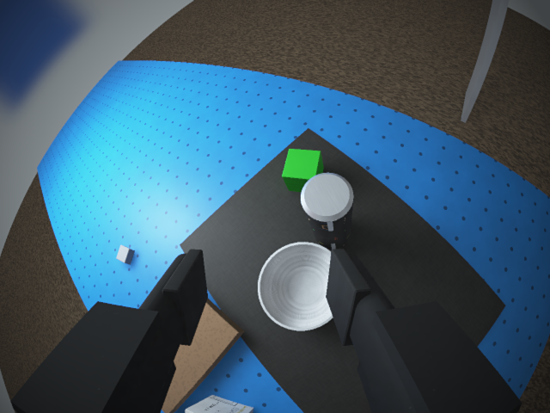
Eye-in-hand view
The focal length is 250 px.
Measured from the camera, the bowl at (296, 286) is 33.6 centimetres away.
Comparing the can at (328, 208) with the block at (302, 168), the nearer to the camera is the can.
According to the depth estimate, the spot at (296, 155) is 36.5 centimetres from the camera.
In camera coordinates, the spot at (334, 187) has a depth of 23.8 centimetres.
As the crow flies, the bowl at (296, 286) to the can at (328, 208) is 15.4 centimetres.
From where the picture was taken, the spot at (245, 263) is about 37.4 centimetres away.
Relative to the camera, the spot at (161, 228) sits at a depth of 44.6 centimetres.
